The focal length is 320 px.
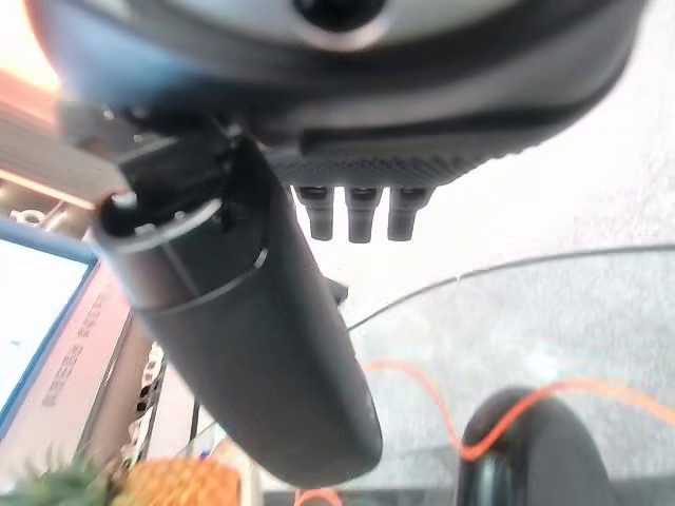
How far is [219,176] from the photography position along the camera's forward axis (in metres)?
0.054

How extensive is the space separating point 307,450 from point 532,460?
0.132 metres

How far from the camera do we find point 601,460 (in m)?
0.180

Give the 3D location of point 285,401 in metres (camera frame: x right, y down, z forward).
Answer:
(-0.011, 0.031, 0.071)

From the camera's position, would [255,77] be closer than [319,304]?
Yes

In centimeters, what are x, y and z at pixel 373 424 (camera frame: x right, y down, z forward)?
(1.1, 4.7, 9.4)

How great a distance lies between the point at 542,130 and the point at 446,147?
0.018 metres

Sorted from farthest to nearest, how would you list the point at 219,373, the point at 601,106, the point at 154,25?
the point at 601,106
the point at 219,373
the point at 154,25

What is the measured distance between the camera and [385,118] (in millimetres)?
57

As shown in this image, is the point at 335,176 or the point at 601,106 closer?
the point at 335,176

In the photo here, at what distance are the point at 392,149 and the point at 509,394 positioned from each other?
0.697ft

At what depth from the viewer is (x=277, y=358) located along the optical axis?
6.4cm

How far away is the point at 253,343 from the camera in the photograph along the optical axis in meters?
0.061

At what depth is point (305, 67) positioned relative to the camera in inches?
1.96

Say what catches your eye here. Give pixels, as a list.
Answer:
- pineapple [158, 485]

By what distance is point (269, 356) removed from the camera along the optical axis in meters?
0.063

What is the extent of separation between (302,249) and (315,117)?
0.025 meters

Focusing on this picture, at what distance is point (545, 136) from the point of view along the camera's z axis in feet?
0.211
